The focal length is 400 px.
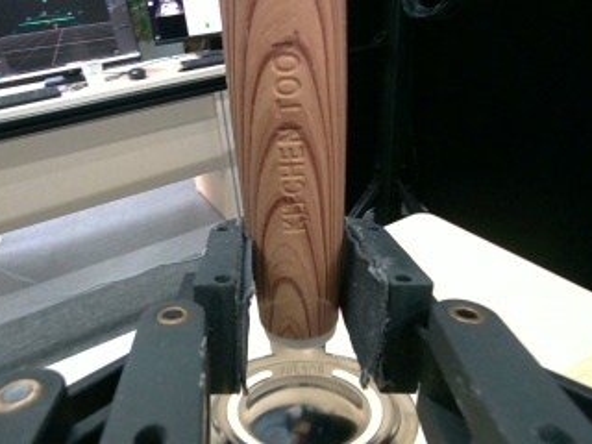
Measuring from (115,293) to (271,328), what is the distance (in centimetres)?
180.3

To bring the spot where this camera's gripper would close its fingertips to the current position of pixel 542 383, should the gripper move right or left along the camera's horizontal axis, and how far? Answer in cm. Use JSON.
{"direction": "right", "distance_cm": 3.4}

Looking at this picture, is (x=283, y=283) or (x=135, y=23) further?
(x=135, y=23)

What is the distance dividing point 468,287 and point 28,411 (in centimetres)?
55.7

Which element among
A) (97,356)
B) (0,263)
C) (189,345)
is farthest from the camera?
(0,263)

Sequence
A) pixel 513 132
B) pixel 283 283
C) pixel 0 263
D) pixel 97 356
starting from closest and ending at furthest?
pixel 283 283, pixel 97 356, pixel 513 132, pixel 0 263

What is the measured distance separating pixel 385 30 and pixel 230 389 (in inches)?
52.66

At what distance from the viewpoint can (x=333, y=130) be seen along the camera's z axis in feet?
0.305

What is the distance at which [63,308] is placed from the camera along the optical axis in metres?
1.630

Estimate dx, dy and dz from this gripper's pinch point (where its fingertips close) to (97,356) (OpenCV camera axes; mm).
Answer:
(-242, 156, 354)

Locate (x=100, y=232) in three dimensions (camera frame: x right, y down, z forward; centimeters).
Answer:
(-109.8, 5.7, 217.0)

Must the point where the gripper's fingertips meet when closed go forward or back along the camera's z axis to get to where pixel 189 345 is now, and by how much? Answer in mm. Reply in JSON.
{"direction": "back", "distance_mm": 49}

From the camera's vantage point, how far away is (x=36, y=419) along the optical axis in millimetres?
49

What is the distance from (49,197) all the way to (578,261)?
1.766 m

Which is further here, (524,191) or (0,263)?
(0,263)

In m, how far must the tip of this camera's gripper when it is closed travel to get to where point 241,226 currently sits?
0.017

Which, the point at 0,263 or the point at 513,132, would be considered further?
the point at 0,263

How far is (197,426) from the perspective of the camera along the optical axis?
49mm

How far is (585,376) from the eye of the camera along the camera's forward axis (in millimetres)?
421

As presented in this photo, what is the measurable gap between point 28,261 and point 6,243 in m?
0.318

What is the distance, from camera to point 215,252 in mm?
92

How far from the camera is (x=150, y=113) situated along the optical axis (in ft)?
5.281

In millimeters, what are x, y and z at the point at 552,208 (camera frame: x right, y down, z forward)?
(649, -35, 1074)

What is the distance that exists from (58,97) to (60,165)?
298 mm

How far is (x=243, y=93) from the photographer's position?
8.9 cm

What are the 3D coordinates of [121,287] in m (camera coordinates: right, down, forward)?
(-0.785, 0.295, 1.738)

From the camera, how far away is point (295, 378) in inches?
3.87
